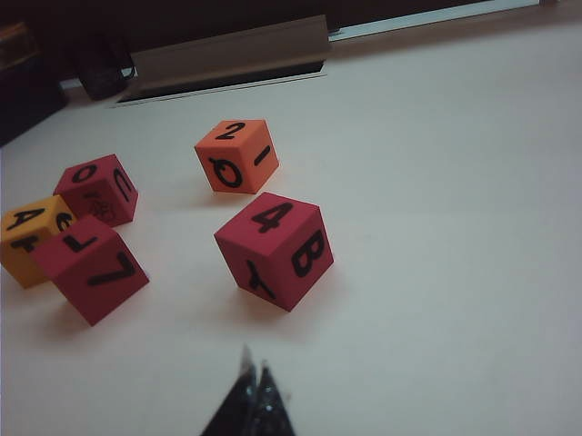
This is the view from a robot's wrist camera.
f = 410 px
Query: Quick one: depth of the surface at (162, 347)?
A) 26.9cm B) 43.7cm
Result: A
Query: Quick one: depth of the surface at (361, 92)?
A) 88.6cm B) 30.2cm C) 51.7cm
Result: C
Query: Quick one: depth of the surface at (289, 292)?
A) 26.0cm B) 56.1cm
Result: A
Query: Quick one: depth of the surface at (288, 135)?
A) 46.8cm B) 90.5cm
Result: A
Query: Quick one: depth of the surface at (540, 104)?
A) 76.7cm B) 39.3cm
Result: B
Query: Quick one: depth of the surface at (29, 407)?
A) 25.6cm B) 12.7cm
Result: A
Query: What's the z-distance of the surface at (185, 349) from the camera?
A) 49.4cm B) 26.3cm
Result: B
